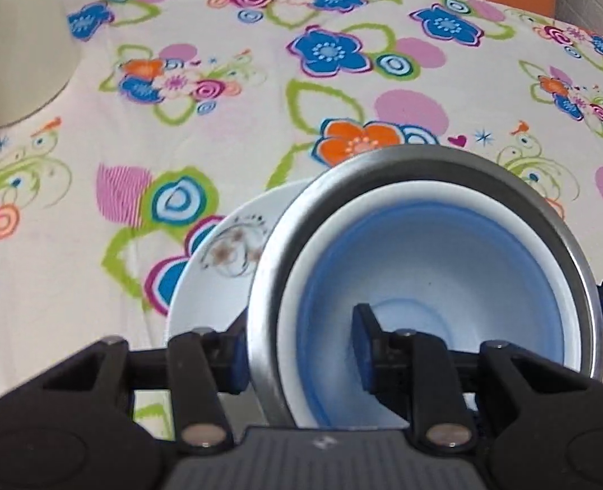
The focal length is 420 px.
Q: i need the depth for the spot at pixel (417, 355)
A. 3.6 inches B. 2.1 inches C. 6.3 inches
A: A.
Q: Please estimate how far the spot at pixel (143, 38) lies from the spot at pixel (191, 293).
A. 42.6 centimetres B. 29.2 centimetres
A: B.
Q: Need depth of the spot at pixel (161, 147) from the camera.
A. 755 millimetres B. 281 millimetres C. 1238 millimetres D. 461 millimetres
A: B.
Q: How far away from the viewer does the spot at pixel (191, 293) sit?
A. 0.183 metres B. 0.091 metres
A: A.
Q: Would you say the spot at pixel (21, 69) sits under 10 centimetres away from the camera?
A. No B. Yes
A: A.
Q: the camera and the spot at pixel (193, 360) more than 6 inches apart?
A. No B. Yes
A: A.
